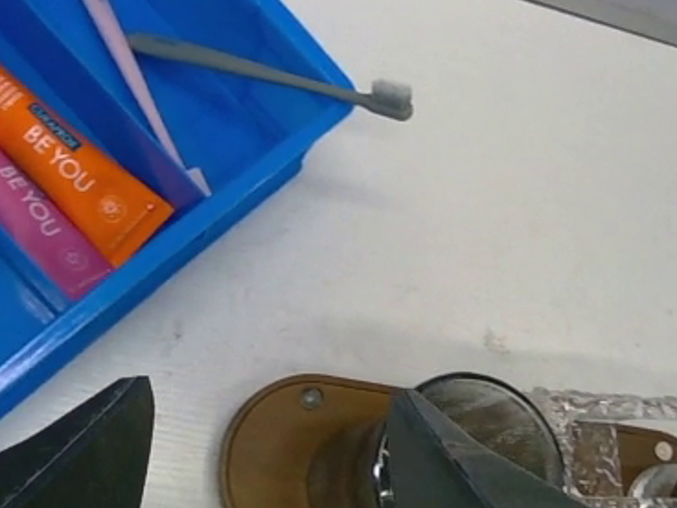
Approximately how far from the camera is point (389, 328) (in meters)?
0.43

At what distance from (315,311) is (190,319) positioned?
7.3 centimetres

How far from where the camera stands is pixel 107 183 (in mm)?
379

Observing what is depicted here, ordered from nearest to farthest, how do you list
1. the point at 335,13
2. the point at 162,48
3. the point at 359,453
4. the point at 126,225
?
the point at 359,453, the point at 126,225, the point at 162,48, the point at 335,13

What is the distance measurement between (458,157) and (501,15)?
125mm

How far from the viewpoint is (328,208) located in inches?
17.44

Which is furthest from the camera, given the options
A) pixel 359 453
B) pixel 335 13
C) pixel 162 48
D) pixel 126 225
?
pixel 335 13

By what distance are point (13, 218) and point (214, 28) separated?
0.15 metres

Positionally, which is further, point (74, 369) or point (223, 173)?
point (223, 173)

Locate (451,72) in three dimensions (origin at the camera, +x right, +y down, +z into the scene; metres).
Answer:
(0.076, -0.122, 0.509)

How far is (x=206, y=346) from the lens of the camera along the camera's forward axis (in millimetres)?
391

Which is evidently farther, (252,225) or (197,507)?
(252,225)

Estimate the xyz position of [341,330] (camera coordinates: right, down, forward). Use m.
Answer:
(0.001, 0.045, 0.420)

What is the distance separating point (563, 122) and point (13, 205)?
0.37 m

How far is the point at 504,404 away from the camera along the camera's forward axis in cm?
29.2

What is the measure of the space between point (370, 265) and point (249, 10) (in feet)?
0.52

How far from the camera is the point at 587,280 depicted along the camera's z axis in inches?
19.33

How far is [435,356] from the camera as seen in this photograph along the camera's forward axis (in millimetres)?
435

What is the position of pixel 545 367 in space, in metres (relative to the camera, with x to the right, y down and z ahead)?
(0.129, 0.072, 0.459)

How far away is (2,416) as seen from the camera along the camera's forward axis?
34.4cm

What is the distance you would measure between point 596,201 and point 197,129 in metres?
0.28

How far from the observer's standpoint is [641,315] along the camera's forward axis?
0.50m
